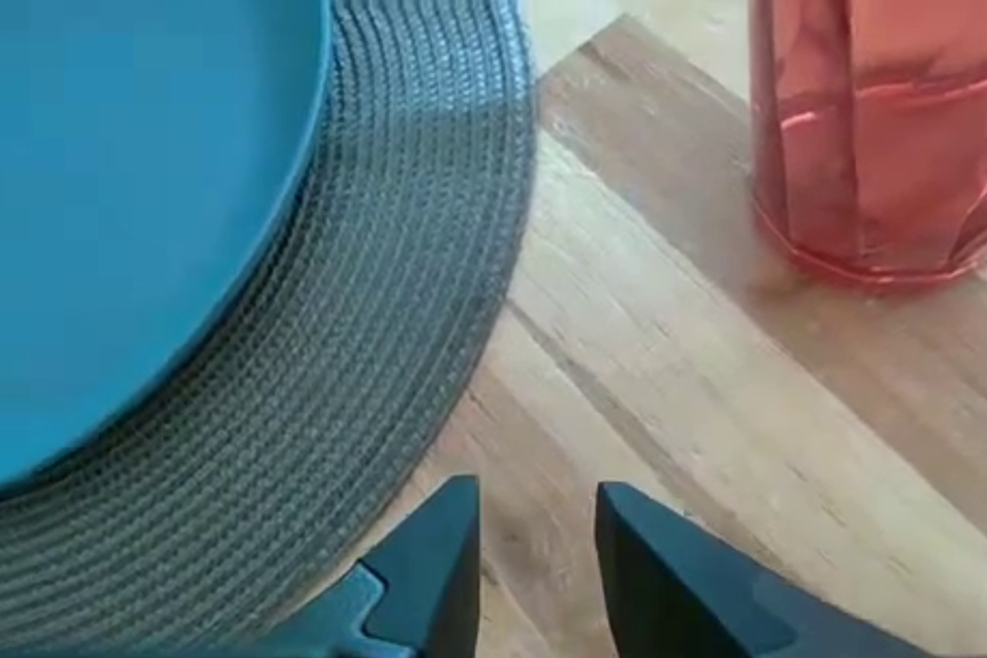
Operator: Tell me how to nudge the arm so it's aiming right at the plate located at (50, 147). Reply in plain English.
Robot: You'd go 16.9 centimetres left and 5.0 centimetres up.
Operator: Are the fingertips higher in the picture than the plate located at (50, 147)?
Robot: No.
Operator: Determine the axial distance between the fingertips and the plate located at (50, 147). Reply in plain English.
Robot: 17.5 centimetres or so.
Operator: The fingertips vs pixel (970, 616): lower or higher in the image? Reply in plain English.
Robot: In the image, the fingertips appear higher than pixel (970, 616).
